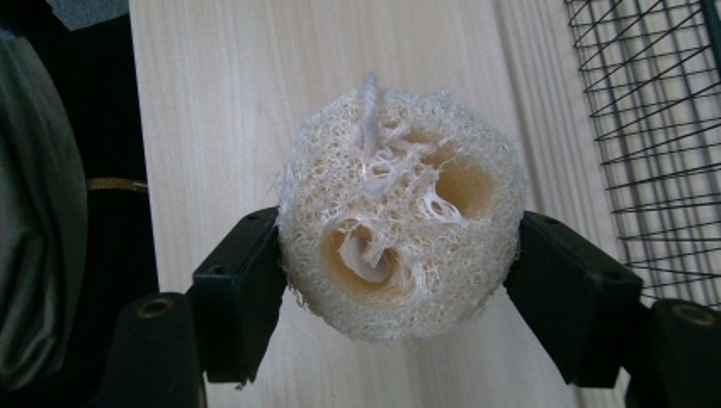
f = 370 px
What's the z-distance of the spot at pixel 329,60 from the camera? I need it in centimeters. 21.0 cm
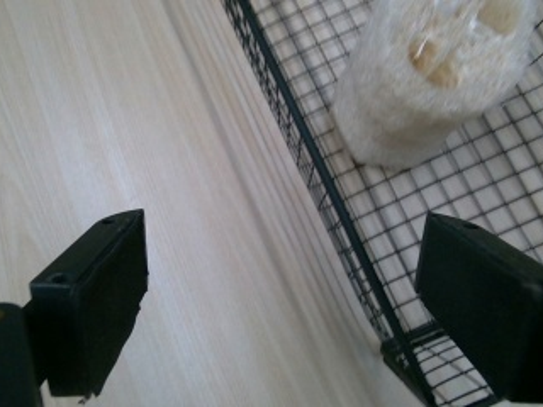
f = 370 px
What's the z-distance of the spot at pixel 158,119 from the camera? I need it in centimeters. 22.6 cm
